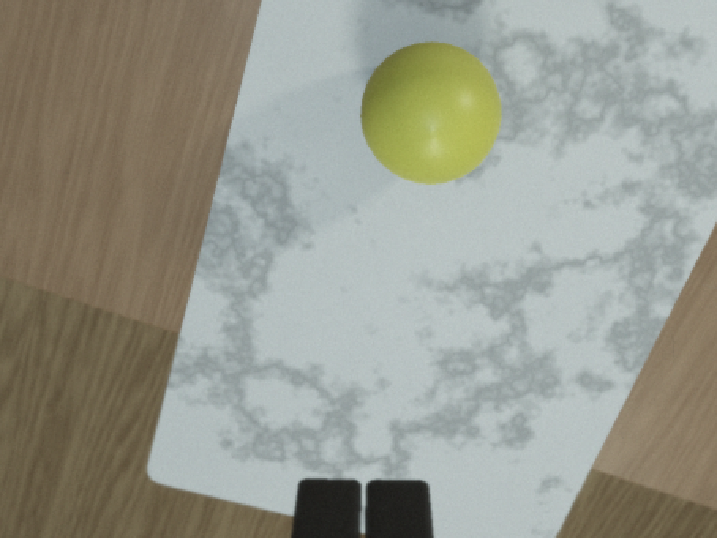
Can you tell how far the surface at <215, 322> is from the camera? ~43.4 cm
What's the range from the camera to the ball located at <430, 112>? ~32.7 cm
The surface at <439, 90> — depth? ~32.7 cm
